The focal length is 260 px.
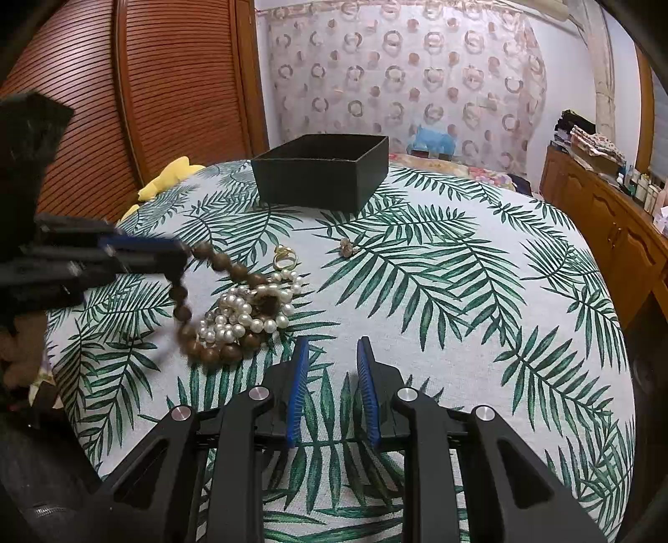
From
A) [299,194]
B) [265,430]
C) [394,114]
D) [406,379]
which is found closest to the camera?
[265,430]

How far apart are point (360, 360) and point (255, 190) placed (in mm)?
299

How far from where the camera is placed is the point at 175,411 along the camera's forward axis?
63 millimetres

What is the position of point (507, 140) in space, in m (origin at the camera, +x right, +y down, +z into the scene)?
(1.353, -1.095, 1.428)

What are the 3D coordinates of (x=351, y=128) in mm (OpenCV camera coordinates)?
(163, -1304, 1903)

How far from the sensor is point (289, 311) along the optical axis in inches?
6.00

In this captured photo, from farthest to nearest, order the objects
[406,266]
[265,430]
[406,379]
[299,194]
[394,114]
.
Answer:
[394,114]
[299,194]
[406,266]
[406,379]
[265,430]

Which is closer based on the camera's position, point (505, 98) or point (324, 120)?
point (505, 98)

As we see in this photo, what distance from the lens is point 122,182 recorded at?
0.70 m

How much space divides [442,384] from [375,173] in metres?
0.23

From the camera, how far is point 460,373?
125 millimetres

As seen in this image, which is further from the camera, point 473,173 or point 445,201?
point 473,173

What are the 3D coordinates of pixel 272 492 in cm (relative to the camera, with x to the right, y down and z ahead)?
(-2.8, 9.8, 8.8)

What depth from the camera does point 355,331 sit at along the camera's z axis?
0.507 ft

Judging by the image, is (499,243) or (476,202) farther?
(476,202)

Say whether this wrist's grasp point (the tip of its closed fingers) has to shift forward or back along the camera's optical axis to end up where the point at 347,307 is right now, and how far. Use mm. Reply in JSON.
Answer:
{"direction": "forward", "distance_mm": 39}

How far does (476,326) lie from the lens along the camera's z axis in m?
0.15

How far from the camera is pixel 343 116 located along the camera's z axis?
1.86m

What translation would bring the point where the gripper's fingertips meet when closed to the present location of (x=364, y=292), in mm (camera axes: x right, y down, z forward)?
(21, -29, 48)

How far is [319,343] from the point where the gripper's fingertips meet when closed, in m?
0.02

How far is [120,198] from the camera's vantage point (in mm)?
715

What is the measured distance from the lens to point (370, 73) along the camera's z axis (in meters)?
1.53

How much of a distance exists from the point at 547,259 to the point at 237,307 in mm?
271

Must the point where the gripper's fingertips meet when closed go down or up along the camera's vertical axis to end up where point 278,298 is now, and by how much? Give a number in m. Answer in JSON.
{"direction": "up", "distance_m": 0.026}

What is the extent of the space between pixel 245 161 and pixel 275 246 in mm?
331

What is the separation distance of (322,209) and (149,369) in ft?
0.73

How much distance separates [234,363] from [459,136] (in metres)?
2.17
